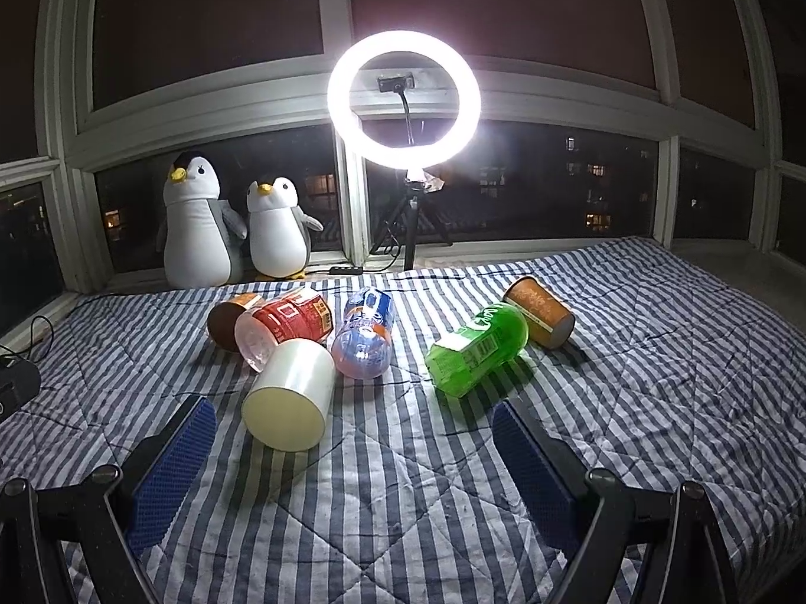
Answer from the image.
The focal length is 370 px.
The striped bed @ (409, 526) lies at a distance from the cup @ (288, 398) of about 14 cm.
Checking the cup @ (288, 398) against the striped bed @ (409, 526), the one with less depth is the striped bed.
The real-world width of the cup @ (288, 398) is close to 7 cm.
